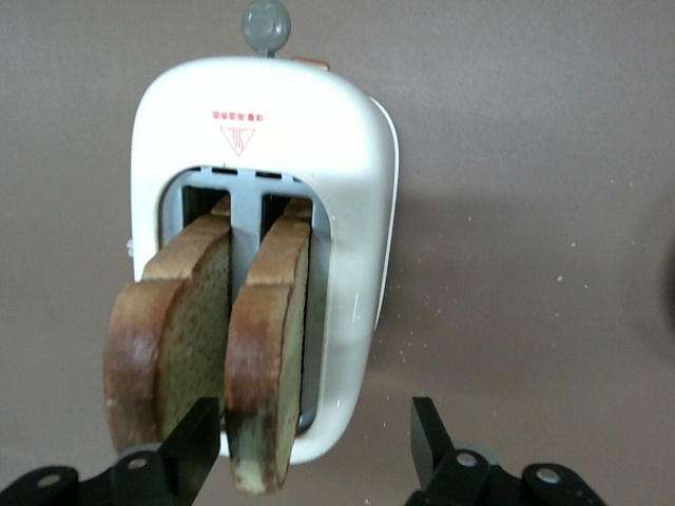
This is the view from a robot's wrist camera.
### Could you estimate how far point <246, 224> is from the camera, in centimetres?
20.3 cm.

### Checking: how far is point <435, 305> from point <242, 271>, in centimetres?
20.7 cm.

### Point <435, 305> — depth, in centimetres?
36.4 cm.

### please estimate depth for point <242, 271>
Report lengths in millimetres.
211 mm.

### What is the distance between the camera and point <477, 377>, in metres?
0.377 m.

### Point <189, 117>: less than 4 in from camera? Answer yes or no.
No.

